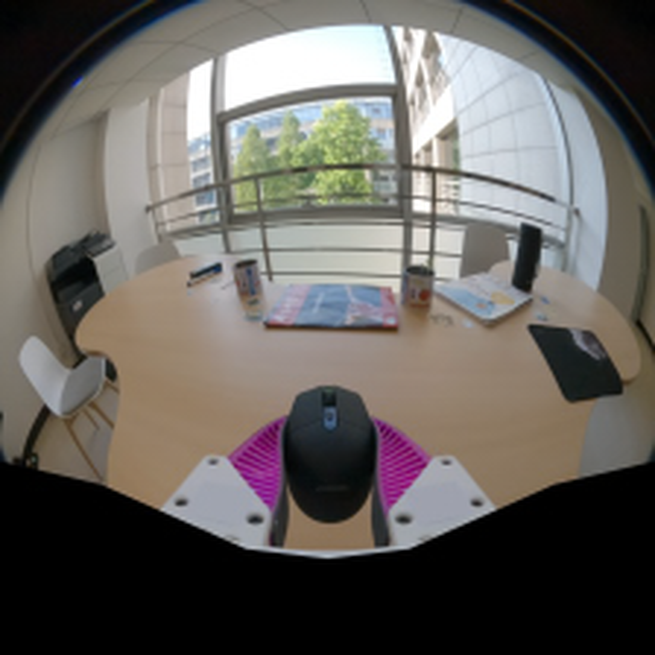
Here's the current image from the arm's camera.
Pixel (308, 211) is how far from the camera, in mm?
1828 millimetres
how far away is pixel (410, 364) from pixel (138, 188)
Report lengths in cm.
287.2 centimetres
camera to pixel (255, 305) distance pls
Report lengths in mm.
622 millimetres
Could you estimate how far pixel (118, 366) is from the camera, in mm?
433 millimetres
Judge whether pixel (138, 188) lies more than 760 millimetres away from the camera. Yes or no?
yes
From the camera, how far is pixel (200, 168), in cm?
191.8 centimetres
